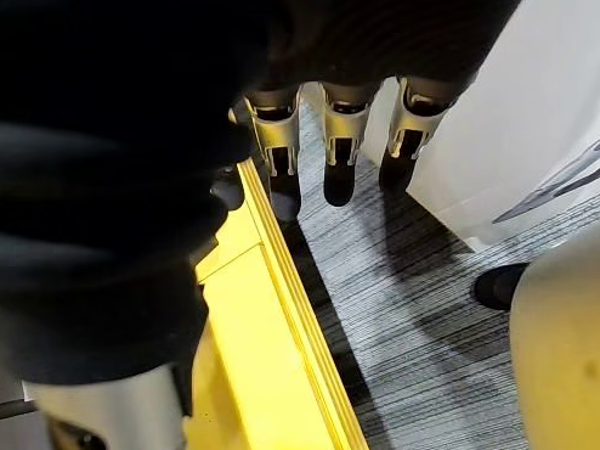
[request] Which object lies further away from the lens, the point at (x=277, y=369) or the point at (x=397, y=270)?
[reply] The point at (x=397, y=270)
[request] Which object lies further away from the lens, the point at (x=401, y=46) or the point at (x=419, y=336)?
[reply] The point at (x=419, y=336)
[request] Which object lies further away from the lens, the point at (x=169, y=433) or the point at (x=459, y=398)?
[reply] The point at (x=459, y=398)
[request] distance camera the point at (x=481, y=336)
In cm, please. No need to be exact.
[reply] 52 cm
[request] Let me check the distance from the point at (x=277, y=369) to the point at (x=397, y=270). In cm, please. No need to be exact.
[reply] 27 cm
[request] Estimate the true distance between the point at (x=401, y=46) and the point at (x=481, y=336). In cm, please. No need to be exact.
[reply] 55 cm
[request] What is the Euclidean distance between the point at (x=459, y=398) and the point at (x=169, y=433), in cm? No need to be exact.
[reply] 57 cm
